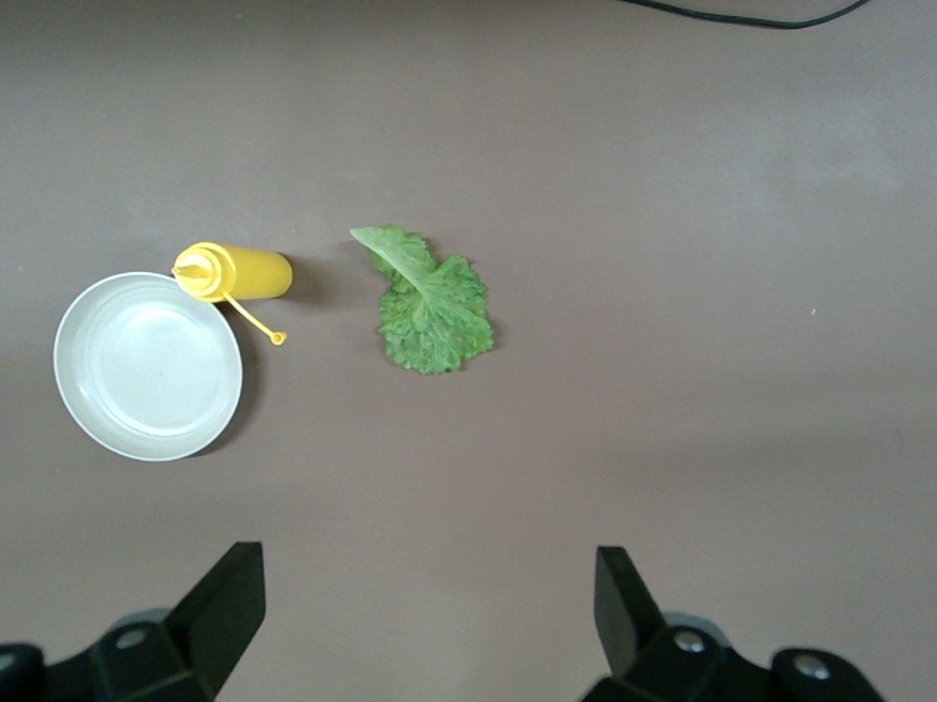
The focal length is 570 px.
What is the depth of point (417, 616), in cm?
63.2
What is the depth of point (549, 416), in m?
0.59
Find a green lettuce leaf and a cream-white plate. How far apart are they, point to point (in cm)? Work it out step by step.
Green lettuce leaf: at (434, 328), depth ≈ 57.1 cm
Cream-white plate: at (148, 357), depth ≈ 59.6 cm
Offset in the image plane ≈ 30.6 cm
Depth offset = 59.6 - 57.1 = 2.5 cm
Straight-line distance = sqrt(offset in the image plane^2 + depth offset^2) = sqrt(30.6^2 + 2.5^2) = 30.7 cm
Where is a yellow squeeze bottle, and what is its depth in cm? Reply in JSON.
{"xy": [213, 271], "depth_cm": 43.8}
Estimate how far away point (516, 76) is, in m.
0.55
